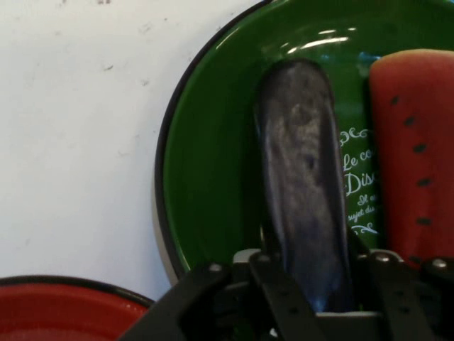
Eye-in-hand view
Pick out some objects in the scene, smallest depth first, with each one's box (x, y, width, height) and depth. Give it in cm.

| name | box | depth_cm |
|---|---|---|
| red plate | [0, 276, 153, 65] | 19.4 |
| green plate | [155, 0, 299, 276] | 22.7 |
| red watermelon slice | [370, 50, 84, 211] | 22.8 |

